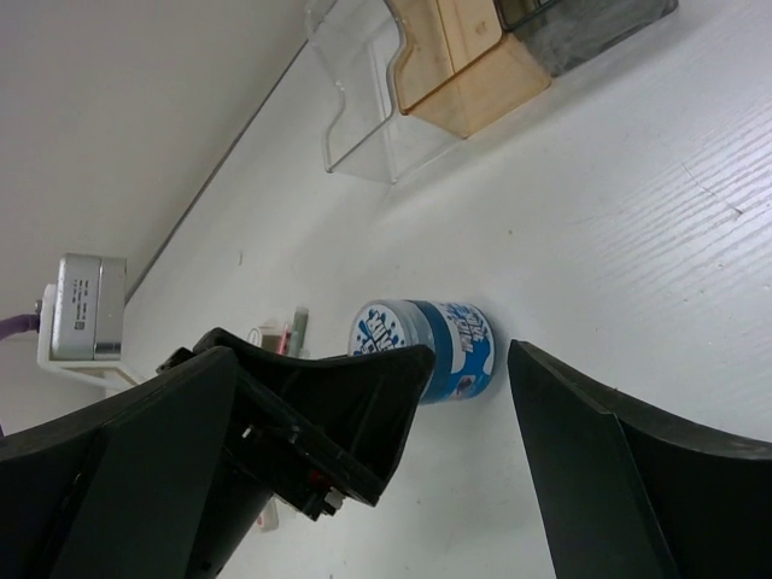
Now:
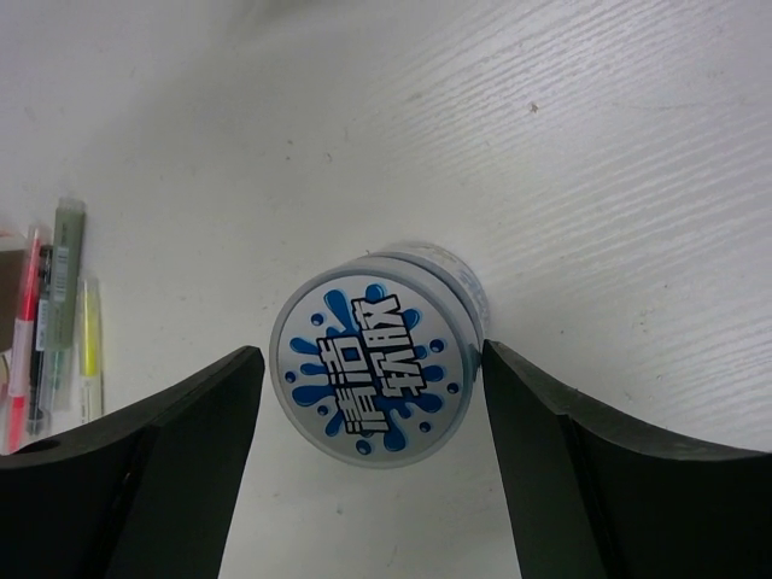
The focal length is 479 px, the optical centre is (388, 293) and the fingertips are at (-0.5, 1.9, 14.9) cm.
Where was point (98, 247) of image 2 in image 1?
[312, 332]
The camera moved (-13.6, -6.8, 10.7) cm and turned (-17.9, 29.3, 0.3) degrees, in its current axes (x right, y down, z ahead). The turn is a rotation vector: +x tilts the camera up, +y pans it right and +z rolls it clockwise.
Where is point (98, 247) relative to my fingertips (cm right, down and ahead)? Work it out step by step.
In image 1: (312, 332)
Lens distortion: small
Corrected for the turn = (312, 332) rotated by (17.9, -29.3, -0.3) degrees = (0, 168)
Disparity in x = 0 - 98 = -98 px
Pixels from centre = 0 - 388 = -388 px
Depth = (focal length * move right - pixels from centre * move ahead) / disparity = (479 * (-13.6) - (-388) * 10.7) / (-98) = (-6514.4 - (-4151.6)) / (-98) = -2362.8 / (-98) = 24.1 cm
Right of the camera ~ -14.8 cm
Down from the camera ~ -2.3 cm
Offset = (right, down, depth) - fingertips = (-14.8, -2.3, 24.1) - (-0.5, 1.9, 14.9) = (-14.3, -4.2, 9.2) cm
Between the fingers? no
